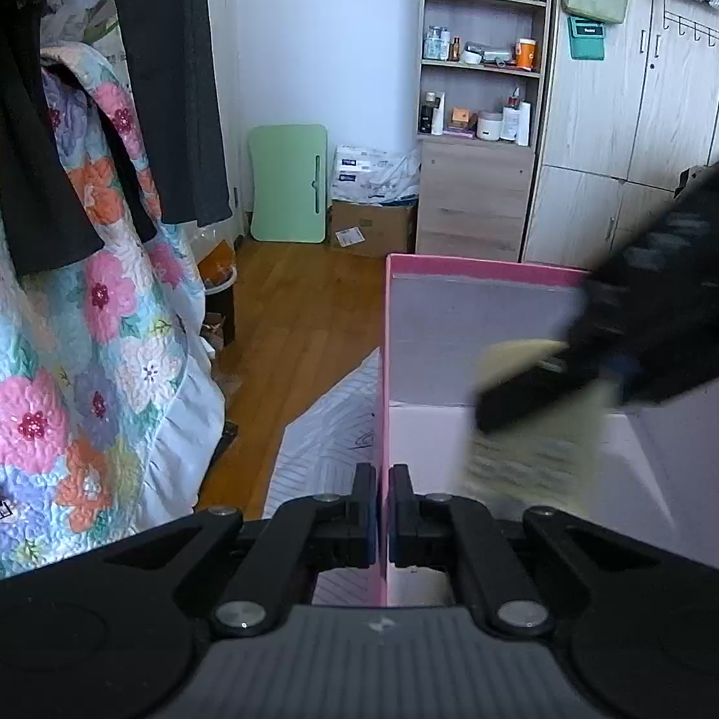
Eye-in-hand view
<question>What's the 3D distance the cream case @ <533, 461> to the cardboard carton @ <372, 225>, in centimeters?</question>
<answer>204.7 cm</answer>
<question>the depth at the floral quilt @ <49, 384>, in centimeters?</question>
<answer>56.1 cm</answer>
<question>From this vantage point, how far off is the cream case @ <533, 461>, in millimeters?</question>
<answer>154 mm</answer>
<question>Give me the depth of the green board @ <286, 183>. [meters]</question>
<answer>2.183 m</answer>
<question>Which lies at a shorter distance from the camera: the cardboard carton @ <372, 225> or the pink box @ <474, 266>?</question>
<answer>the pink box</answer>
